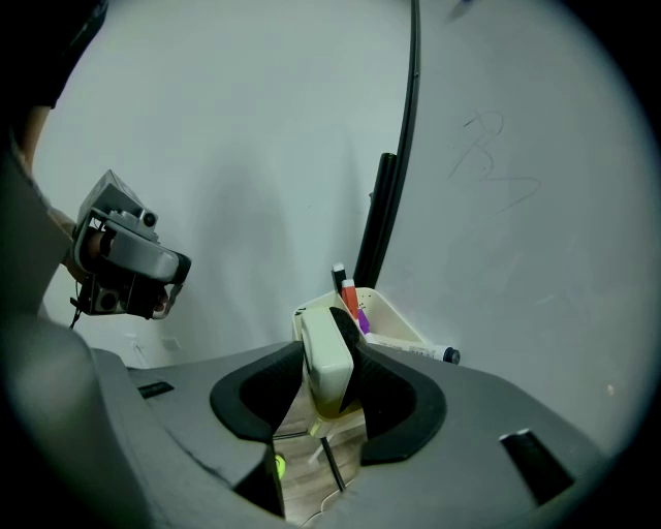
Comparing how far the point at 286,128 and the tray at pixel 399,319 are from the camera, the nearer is the tray at pixel 399,319.
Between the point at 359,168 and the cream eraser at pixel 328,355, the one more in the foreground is the cream eraser at pixel 328,355.
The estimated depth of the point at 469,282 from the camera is 86 mm.
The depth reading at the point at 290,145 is 453 mm.
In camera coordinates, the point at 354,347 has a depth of 96 mm.
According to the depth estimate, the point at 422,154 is 121 mm from the camera.
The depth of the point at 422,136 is 118 mm.
